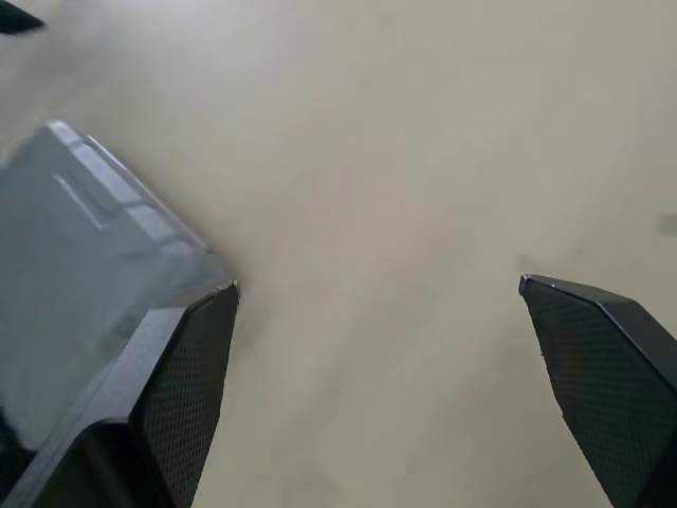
Tell me the distance from the camera to pixel column 123, row 215.
(a) 15.0 centimetres
(b) 23.4 centimetres
(c) 6.1 centimetres
(d) 9.6 centimetres
Answer: b
Which of pixel column 600, row 464 and pixel column 72, row 139 is at the greater distance from the camera?
(a) pixel column 600, row 464
(b) pixel column 72, row 139
Answer: b
Distance of pixel column 575, row 395 from the lens?
(a) 8.0 centimetres
(b) 4.0 centimetres
Answer: a
How far does the camera sit from pixel column 194, row 448?
(a) 50.9 centimetres
(b) 26.4 centimetres
(c) 13.7 centimetres
(d) 7.1 centimetres
Answer: d
Is pixel column 166, row 458 nearer than 14 centimetres to the camera or not?
(a) No
(b) Yes
Answer: b
Tell me the distance between pixel column 72, row 139 and pixel column 166, row 458.
(a) 103.1 centimetres
(b) 44.5 centimetres
(c) 29.2 centimetres
(d) 67.7 centimetres
Answer: c
